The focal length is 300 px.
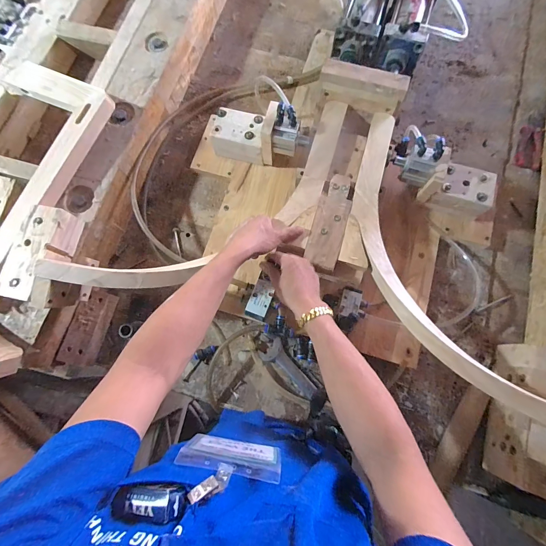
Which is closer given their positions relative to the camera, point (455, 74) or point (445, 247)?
point (445, 247)

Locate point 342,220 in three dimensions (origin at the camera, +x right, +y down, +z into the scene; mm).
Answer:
(127, -96, 550)

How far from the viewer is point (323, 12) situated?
811 mm

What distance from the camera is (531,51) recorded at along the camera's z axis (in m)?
0.770

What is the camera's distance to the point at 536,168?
678 mm

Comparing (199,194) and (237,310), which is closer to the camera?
(237,310)

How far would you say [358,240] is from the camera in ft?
1.771

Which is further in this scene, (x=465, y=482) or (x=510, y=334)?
(x=510, y=334)

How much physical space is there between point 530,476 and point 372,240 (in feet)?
1.381

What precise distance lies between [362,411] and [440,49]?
0.902 metres

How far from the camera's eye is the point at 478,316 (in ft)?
1.980

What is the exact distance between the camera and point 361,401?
37.2 cm

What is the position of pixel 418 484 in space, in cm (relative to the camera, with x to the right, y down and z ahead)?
(14.5, 21.0, 30.0)

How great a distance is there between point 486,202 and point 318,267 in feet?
1.175

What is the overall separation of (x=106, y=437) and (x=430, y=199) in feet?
2.117

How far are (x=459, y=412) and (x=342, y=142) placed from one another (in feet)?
1.836

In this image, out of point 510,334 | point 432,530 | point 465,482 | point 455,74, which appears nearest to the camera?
point 432,530

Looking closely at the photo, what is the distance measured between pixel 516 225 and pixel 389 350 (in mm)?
402

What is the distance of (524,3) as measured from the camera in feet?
2.658

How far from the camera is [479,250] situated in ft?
2.092

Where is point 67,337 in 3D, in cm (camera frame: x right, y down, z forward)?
(-39.5, 12.4, 57.9)

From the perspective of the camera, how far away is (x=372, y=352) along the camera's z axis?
57.5 cm

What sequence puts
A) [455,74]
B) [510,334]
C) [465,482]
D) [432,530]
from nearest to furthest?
[432,530] < [465,482] < [510,334] < [455,74]
